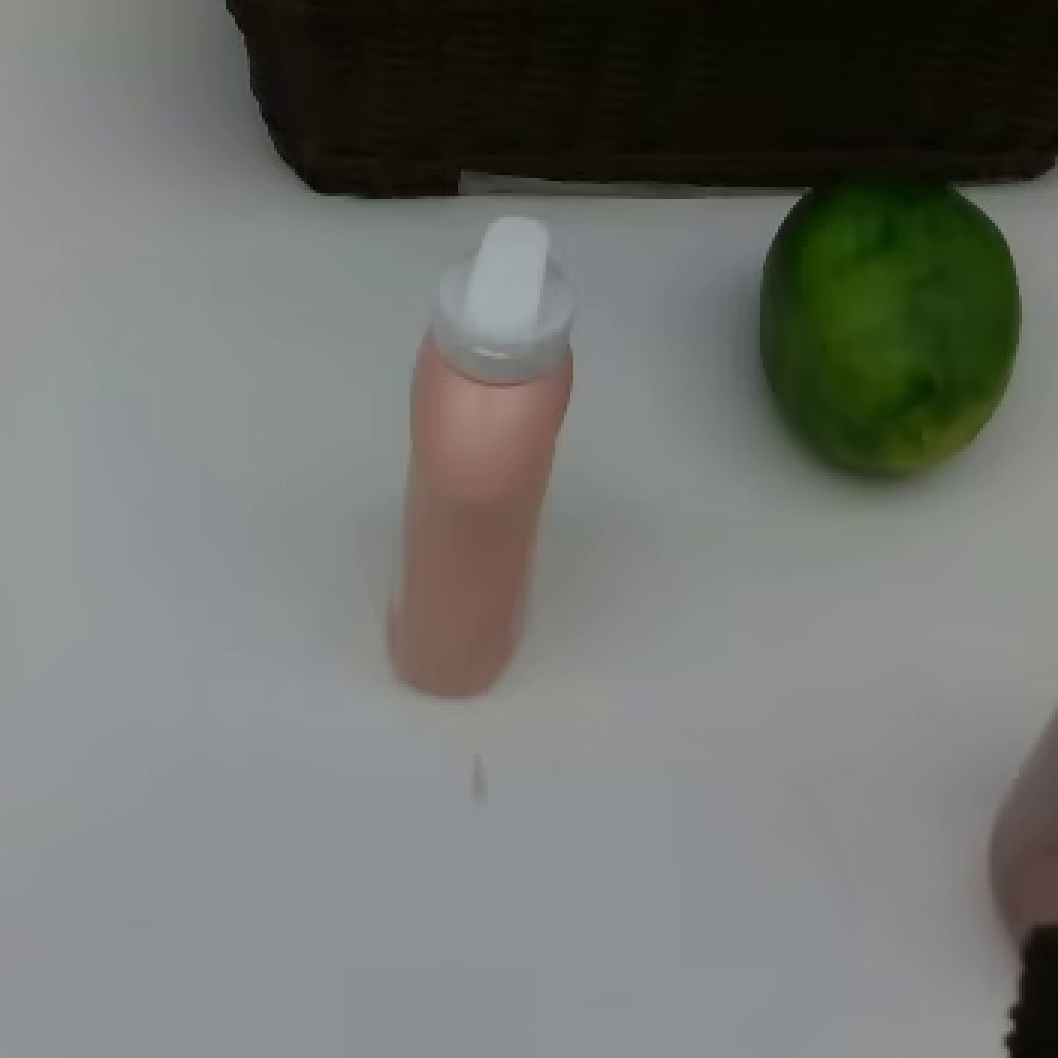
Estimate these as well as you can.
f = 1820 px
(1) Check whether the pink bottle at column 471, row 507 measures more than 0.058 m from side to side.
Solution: Nope.
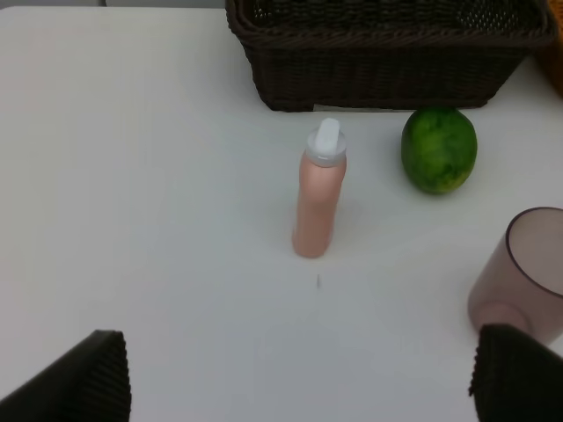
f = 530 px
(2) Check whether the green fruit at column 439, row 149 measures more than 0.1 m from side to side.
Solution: Nope.
